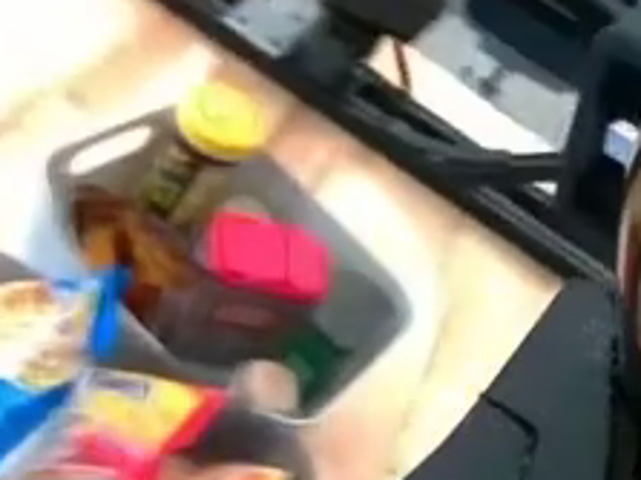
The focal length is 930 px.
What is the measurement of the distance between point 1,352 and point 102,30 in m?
0.390

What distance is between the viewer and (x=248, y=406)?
0.468 m

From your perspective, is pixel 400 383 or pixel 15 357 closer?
pixel 15 357

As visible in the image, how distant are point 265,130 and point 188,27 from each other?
0.110m

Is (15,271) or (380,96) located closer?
(15,271)

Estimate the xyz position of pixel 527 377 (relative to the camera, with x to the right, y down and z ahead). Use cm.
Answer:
(1.7, 1.2, 7.7)

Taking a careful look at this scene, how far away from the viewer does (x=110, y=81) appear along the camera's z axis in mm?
683

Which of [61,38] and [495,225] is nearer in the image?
[61,38]

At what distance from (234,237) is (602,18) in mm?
764

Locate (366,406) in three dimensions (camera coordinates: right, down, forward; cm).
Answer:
(3.2, 10.4, 60.7)

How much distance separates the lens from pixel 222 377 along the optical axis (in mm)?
509

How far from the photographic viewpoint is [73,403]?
0.370 meters

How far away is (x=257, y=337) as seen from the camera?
20.62 inches

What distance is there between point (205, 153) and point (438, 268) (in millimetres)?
253

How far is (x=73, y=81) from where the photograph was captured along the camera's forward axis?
0.664 m

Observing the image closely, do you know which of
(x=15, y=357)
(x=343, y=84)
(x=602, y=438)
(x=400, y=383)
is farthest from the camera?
(x=343, y=84)

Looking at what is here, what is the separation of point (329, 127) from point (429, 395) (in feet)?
0.799

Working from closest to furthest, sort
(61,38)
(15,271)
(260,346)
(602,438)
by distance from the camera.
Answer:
(602,438) → (15,271) → (260,346) → (61,38)

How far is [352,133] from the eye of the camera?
0.777 metres

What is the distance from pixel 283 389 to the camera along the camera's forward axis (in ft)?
1.639

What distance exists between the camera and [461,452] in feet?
0.219

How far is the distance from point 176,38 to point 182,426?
396 mm

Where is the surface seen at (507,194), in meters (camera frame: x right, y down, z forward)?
(0.164, -0.040, 0.804)
